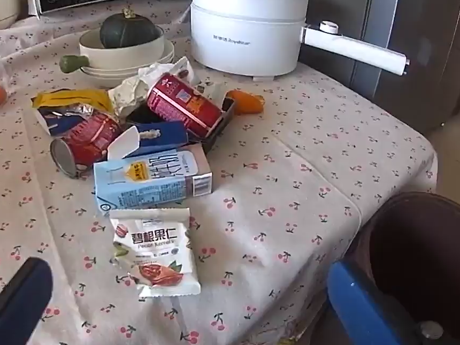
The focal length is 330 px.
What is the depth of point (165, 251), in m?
0.293
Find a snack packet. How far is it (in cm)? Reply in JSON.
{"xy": [151, 239], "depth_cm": 29.9}
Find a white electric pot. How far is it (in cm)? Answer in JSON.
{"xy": [249, 29], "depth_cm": 50.9}
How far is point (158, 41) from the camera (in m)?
0.522
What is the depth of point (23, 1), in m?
0.622
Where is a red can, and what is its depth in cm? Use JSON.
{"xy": [171, 99], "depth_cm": 36.8}
